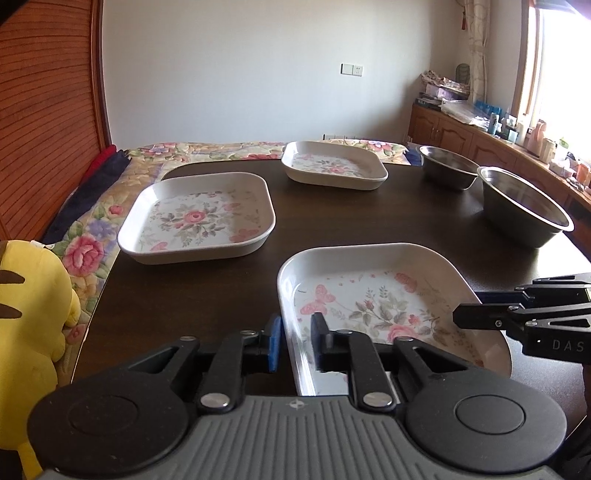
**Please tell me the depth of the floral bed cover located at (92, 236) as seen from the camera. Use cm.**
I'd estimate 56.5 cm.

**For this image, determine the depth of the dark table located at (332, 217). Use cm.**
Around 29.7 cm.

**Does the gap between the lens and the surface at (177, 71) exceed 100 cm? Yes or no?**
Yes.

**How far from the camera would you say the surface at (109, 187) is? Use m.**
The camera is 0.760 m from the surface at (109, 187).

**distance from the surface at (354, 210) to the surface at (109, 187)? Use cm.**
86.2 cm

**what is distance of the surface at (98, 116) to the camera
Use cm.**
That's 80.7 cm.

